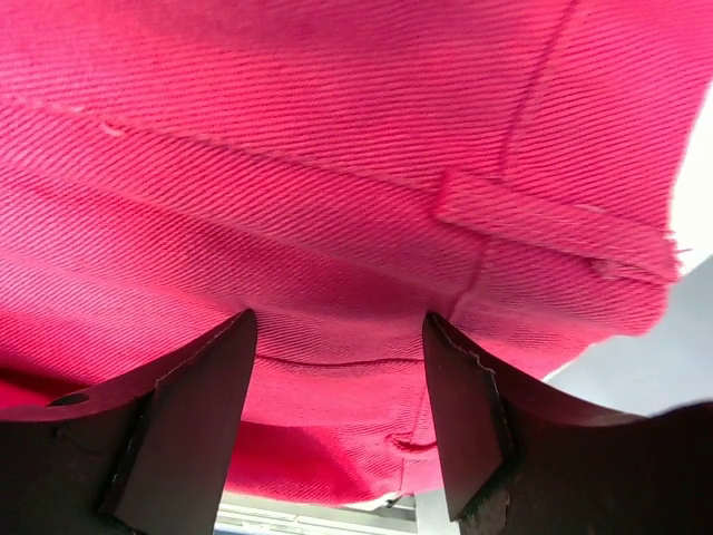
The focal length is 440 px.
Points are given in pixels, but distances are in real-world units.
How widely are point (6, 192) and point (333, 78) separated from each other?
9.1 cm

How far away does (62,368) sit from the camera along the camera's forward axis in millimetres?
169

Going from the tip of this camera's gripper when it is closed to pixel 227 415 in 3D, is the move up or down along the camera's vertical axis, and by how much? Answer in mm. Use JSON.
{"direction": "down", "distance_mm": 21}

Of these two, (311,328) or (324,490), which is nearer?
(311,328)

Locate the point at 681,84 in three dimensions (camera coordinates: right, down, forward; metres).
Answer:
(0.071, -0.042, 0.095)

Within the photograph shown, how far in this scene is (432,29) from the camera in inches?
3.51

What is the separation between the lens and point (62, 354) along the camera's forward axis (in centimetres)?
16.4

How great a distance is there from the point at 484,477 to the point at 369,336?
7.3 centimetres

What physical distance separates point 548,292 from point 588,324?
20 millimetres

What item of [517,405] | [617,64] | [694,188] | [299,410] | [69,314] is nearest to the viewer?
[517,405]

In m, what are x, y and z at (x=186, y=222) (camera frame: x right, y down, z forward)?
(-0.046, -0.014, 0.117)

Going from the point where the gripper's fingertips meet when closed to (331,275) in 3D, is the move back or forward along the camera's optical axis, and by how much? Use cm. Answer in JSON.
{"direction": "back", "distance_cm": 2.1}

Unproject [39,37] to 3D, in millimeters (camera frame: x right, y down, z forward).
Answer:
(-66, -49, 90)

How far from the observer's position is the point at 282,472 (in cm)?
19.3

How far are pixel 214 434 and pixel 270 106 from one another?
79 millimetres

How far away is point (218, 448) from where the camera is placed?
4.35 inches

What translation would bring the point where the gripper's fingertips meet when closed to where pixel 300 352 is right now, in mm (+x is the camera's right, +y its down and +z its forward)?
(-14, 11, 5)

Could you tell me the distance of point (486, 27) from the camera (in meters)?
0.089

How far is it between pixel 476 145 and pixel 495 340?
0.235ft

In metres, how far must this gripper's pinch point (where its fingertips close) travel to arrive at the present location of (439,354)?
0.041

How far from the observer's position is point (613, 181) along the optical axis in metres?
0.108

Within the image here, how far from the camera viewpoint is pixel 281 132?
10.0cm

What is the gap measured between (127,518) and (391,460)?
147mm

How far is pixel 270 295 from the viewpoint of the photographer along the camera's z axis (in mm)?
131

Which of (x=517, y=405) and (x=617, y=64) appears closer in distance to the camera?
(x=517, y=405)

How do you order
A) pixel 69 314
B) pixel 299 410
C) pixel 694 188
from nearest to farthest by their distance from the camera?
1. pixel 694 188
2. pixel 69 314
3. pixel 299 410

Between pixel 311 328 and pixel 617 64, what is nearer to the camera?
pixel 617 64
